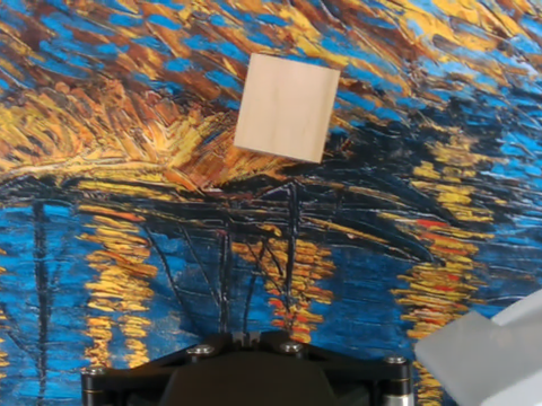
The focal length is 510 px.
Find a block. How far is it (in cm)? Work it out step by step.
Position in the image: (289, 88)
Edges: (276, 155), (296, 62)
Span in the image = sqrt((296 - 276)^2 + (155 - 62)^2) = 95 px
Physical span ≈ 6.2 cm
Distance from the camera = focal length * physical span / span in the image = 510 * 6.2 / 95 = 33.3 cm
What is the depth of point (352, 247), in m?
0.41
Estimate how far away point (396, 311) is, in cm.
41.3
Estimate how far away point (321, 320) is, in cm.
41.2
